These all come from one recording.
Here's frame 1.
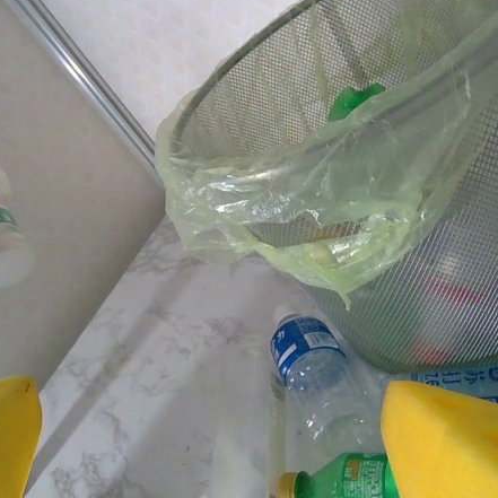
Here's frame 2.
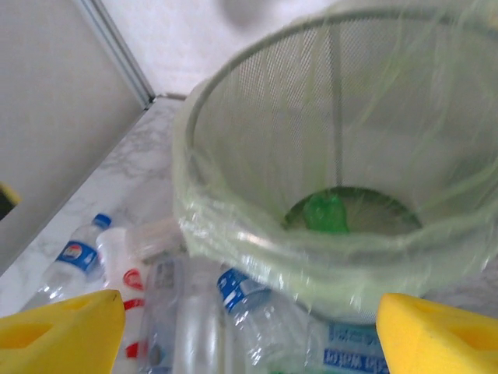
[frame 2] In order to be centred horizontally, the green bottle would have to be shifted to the left.
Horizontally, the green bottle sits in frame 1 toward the right.
